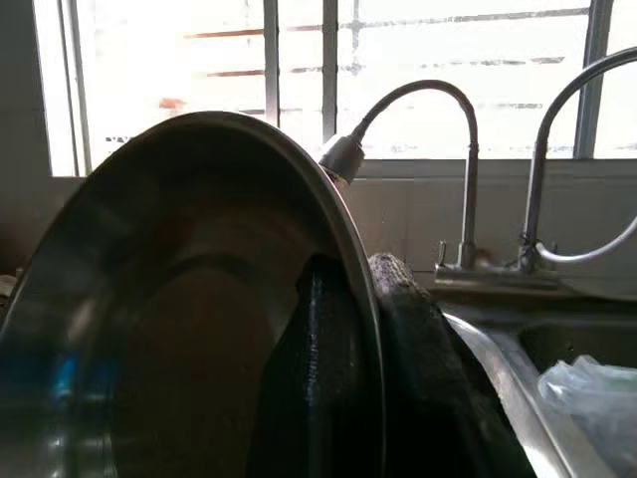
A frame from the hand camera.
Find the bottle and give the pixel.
not visible

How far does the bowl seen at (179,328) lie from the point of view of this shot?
0.16 m

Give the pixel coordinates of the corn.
corn not visible

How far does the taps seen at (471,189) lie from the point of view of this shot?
0.62 m

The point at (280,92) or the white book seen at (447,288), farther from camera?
not visible

